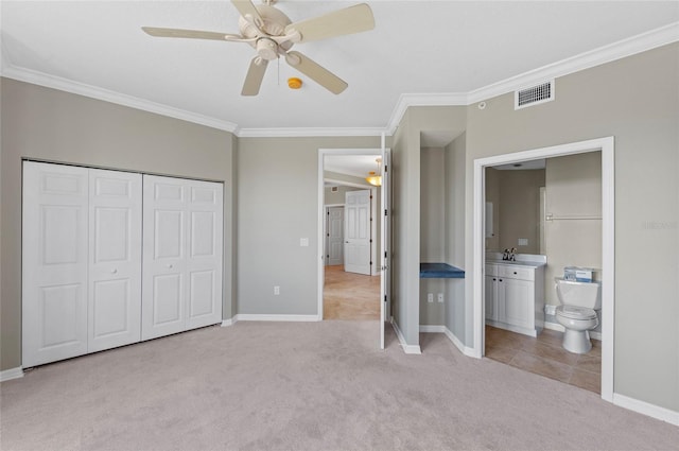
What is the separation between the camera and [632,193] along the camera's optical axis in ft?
6.76

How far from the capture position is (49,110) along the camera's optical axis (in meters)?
2.63

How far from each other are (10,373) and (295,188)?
3.23 m

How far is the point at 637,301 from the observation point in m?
2.06

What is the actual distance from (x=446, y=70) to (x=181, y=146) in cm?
301

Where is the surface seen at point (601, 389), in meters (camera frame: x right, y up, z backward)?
(2.08, -1.31, -2.26)

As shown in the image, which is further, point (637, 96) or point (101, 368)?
point (101, 368)

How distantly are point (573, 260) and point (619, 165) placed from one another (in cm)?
177

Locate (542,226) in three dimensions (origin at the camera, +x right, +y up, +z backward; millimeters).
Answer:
(2772, -14, -3883)

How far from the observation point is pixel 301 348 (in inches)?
121

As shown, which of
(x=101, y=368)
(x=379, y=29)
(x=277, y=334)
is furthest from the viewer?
(x=277, y=334)

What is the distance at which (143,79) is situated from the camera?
2.64 m

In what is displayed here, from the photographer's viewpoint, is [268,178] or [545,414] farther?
[268,178]

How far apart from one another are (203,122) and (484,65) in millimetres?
3157

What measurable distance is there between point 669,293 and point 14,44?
5064 millimetres

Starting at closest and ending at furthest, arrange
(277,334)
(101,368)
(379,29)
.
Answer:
(379,29)
(101,368)
(277,334)

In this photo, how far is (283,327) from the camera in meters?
3.70

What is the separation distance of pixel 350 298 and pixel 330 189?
4525 mm

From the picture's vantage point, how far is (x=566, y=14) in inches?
70.4

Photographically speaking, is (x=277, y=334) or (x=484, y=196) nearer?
(x=484, y=196)

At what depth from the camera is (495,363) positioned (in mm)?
2736

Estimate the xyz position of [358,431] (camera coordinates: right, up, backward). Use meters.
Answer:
(0.12, -1.32, -1.83)

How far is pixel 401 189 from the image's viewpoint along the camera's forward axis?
11.1ft
